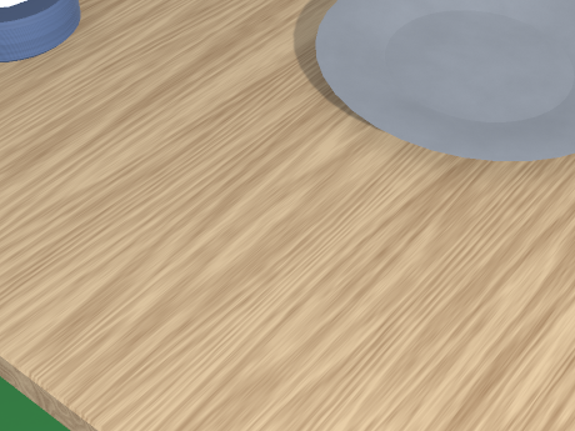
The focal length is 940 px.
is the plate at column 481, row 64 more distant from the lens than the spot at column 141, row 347 yes
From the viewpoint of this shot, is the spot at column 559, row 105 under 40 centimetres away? no
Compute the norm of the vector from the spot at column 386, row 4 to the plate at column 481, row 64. 10.2 centimetres
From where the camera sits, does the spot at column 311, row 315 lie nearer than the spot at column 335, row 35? yes
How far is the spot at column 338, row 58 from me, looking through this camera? 72.7 centimetres
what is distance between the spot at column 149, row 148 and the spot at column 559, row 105 30.6 centimetres
